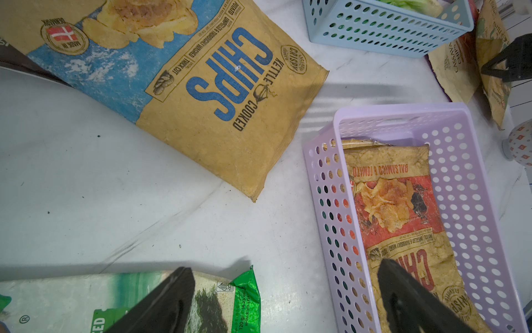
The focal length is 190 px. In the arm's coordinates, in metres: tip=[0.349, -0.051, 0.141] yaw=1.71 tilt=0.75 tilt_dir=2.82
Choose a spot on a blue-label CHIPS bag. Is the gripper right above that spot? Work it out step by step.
Blue-label CHIPS bag: pixel (201, 95)
Spot straight below the gripper: (232, 236)
Error right in the picture ~ -0.042 m
Error up in the picture ~ 0.136 m
Picture right, in the arm's axes = (cos(yaw), sin(yaw)) = (cos(1.71), sin(1.71)) = (-0.139, 0.990)
Picture up, in the arm's axes = (-sin(yaw), cos(yaw)) = (-0.990, -0.139)
Move = error right * picture right + error up * picture up = -0.042 * (-0.139, 0.990) + 0.136 * (-0.990, -0.139) = (-0.129, -0.060) m
New position = tip + move = (0.349, -0.051) + (-0.129, -0.060) = (0.220, -0.111) m
Length of the move = sqrt((-0.129)**2 + (-0.060)**2) = 0.142 m
Lined up (within 0.02 m)? 0.142 >= 0.02, so no
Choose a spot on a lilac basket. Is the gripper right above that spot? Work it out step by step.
Lilac basket: pixel (403, 111)
Spot straight below the gripper: (232, 236)
Error right in the picture ~ 0.175 m
Error up in the picture ~ 0.131 m
Picture right, in the arm's axes = (cos(yaw), sin(yaw)) = (cos(1.71), sin(1.71)) = (-0.139, 0.990)
Picture up, in the arm's axes = (-sin(yaw), cos(yaw)) = (-0.990, -0.139)
Move = error right * picture right + error up * picture up = 0.175 * (-0.139, 0.990) + 0.131 * (-0.990, -0.139) = (-0.154, 0.155) m
New position = tip + move = (0.349, -0.051) + (-0.154, 0.155) = (0.195, 0.104) m
Length of the move = sqrt((-0.154)**2 + 0.155**2) = 0.218 m
Lined up (within 0.02 m)? 0.218 >= 0.02, so no
